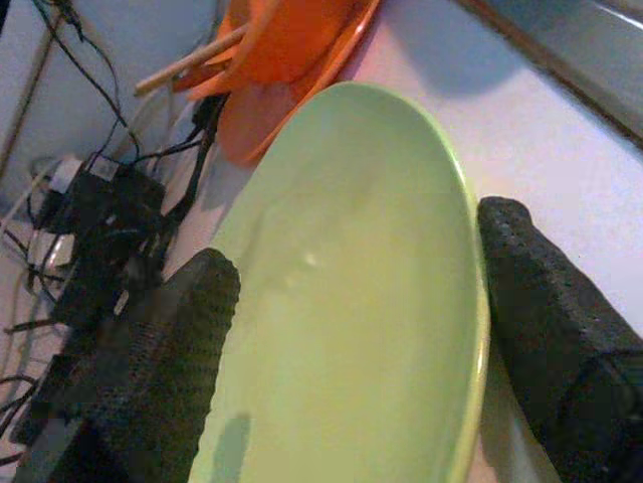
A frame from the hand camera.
Please identify which of point <7, 319> and point <554, 449> is nearest the camera. point <554, 449>
Point <7, 342> or point <334, 269>: which one is farther away from the camera? point <7, 342>
Tell me the distance between point <7, 342> and point <7, 319>. roughly 3.3 cm
What is the true 3D distance from point <554, 449> to point <488, 123>? roughly 10.4 cm
Checking: how far is point <488, 123> from my camera right now? roughly 13.8 cm
Tell me which of point <508, 260> and point <5, 124> is more distant from the lens. point <5, 124>
Measure point <5, 124> to point <334, 269>, straight line. roughly 59.6 cm
